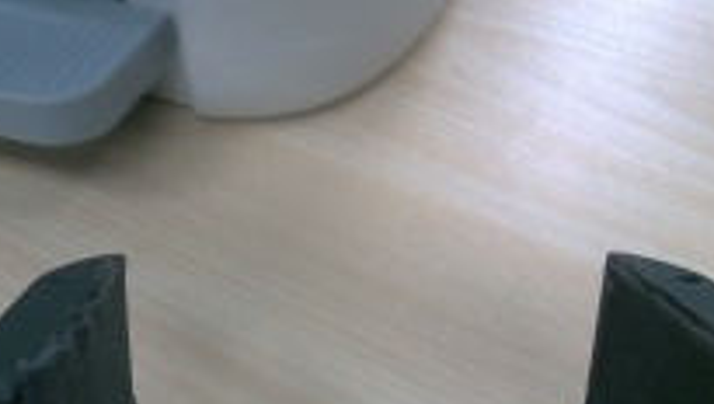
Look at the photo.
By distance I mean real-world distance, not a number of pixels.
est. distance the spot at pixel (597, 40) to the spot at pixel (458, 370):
0.12 m
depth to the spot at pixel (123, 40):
0.15 m
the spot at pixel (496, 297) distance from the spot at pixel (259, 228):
0.05 m
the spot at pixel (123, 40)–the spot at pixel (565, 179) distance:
0.10 m
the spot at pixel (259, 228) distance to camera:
0.16 m
